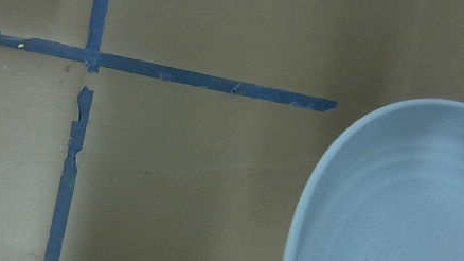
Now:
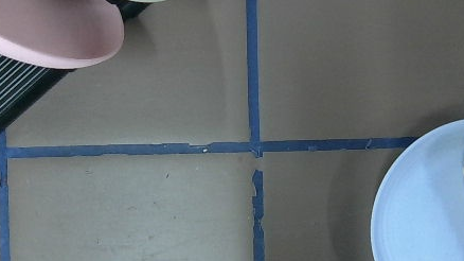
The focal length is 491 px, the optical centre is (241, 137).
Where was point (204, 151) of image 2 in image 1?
[20, 46]
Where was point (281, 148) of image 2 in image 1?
[124, 66]
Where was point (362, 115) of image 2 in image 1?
[236, 50]
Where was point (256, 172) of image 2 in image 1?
[85, 90]
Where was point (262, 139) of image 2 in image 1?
[102, 49]
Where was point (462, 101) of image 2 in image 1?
[355, 63]
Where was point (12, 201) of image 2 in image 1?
out of view
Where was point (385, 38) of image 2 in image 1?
out of view
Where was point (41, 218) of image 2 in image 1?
out of view
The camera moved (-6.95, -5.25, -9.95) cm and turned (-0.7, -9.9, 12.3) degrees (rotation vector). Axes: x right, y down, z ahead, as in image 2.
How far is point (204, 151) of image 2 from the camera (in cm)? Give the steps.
Same point in image 1: (20, 46)
Lens distortion: small
Without the rotation = (20, 46) rotated by (0.7, 9.9, -12.3) degrees = (101, 83)
Disparity in x = 101 − 204 = -103 px
Pixels from centre = 101 − 241 = -140 px
Depth = (focal length × move right − pixels from centre × move ahead) / disparity = (491 × (-6.95) − (-140) × (-9.95)) / (-103) = (-3412.45 − 1393) / (-103) = -4805.45 / (-103) = 46.7 cm
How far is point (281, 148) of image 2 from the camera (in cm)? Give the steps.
Same point in image 1: (124, 66)
Lens distortion: small
Without the rotation = (124, 66) rotated by (0.7, 9.9, -12.3) degrees = (198, 79)
Disparity in x = 198 − 281 = -83 px
Pixels from centre = 198 − 241 = -43 px
Depth = (focal length × move right − pixels from centre × move ahead) / disparity = (491 × (-6.95) − (-43) × (-9.95)) / (-83) = (-3412.45 − 427.85) / (-83) = -3840.3 / (-83) = 46.3 cm
